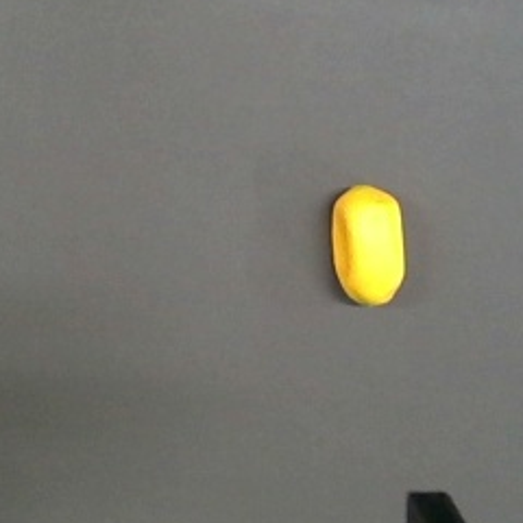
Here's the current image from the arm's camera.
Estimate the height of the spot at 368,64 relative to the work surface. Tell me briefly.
Its height is 0.0 cm.

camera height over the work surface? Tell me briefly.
The camera is at 58.3 cm.

